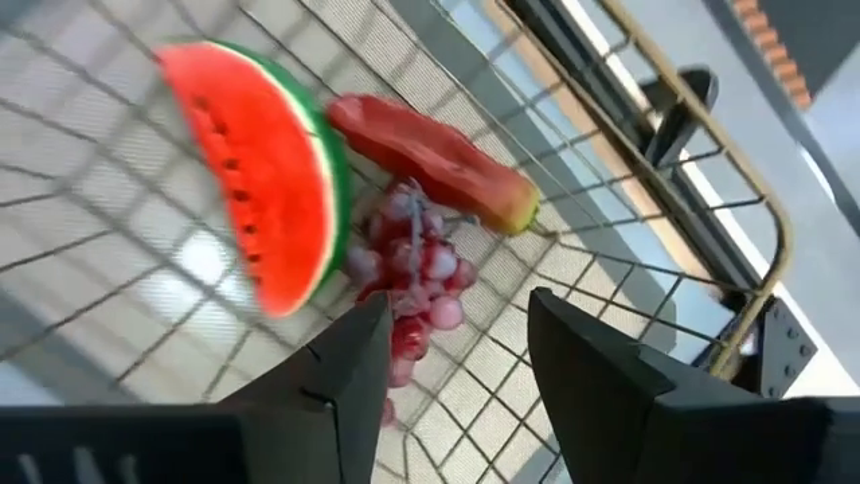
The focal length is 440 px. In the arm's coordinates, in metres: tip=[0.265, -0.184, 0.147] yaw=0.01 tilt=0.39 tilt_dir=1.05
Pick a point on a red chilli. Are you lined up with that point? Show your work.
Red chilli: at (430, 160)
Spot straight below the gripper: (395, 269)
Offset right in the image ≈ 0.017 m
Offset up in the image ≈ 0.059 m
Image right, in the arm's axes = (cos(yaw), sin(yaw)) = (cos(0.01), sin(0.01)) = (1.000, 0.010)
Image up, in the arm's axes = (-sin(yaw), cos(yaw)) = (-0.010, 1.000)
Move = offset right * image right + offset up * image up = 0.017 * (1.000, 0.010) + 0.059 * (-0.010, 1.000) = (0.016, 0.059) m
Target = tip + move = (0.265, -0.184) + (0.016, 0.059) = (0.281, -0.125) m
Distance to move = sqrt(0.016^2 + 0.059^2) = 0.061 m
Lined up (within 0.02 m)? 0.061 >= 0.02, so no
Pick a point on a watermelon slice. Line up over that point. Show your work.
Watermelon slice: at (255, 188)
Spot straight below the gripper: (395, 269)
Offset right in the image ≈ -0.074 m
Offset up in the image ≈ 0.042 m
Image right, in the arm's axes = (cos(yaw), sin(yaw)) = (cos(0.01), sin(0.01)) = (1.000, 0.010)
Image up, in the arm's axes = (-sin(yaw), cos(yaw)) = (-0.010, 1.000)
Move = offset right * image right + offset up * image up = -0.074 * (1.000, 0.010) + 0.042 * (-0.010, 1.000) = (-0.074, 0.041) m
Target = tip + move = (0.265, -0.184) + (-0.074, 0.041) = (0.191, -0.143) m
Distance to move = sqrt((-0.074)^2 + 0.041^2) = 0.085 m
Already lined up (within 0.02 m)? 0.085 >= 0.02, so no
